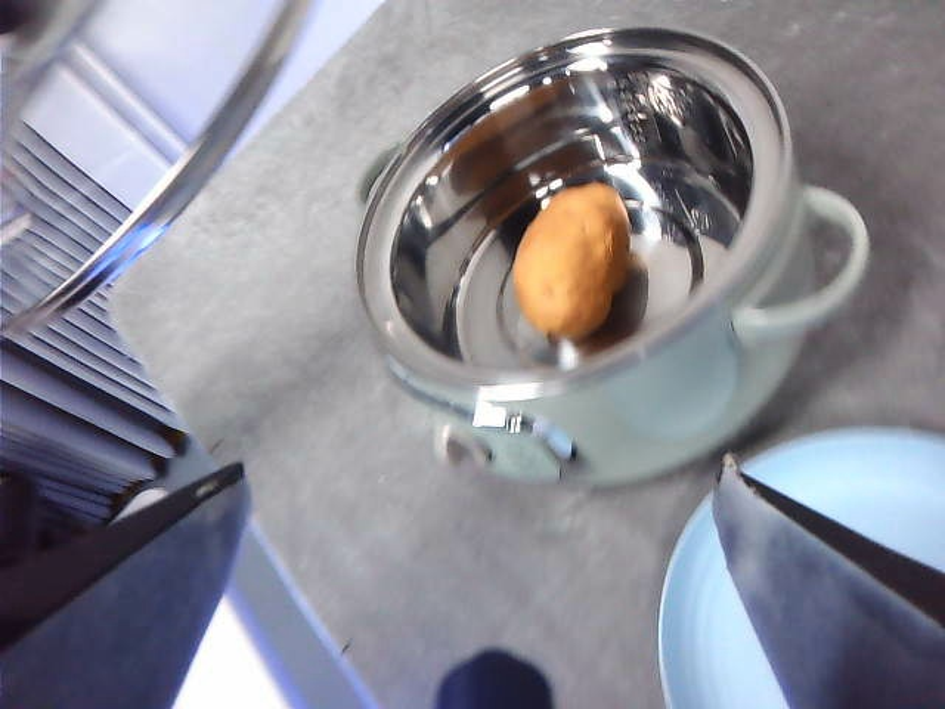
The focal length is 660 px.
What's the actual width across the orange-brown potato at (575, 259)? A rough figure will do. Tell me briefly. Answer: Close to 6 centimeters.
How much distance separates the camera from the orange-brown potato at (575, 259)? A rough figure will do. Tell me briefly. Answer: The camera is 37 centimeters from the orange-brown potato at (575, 259).
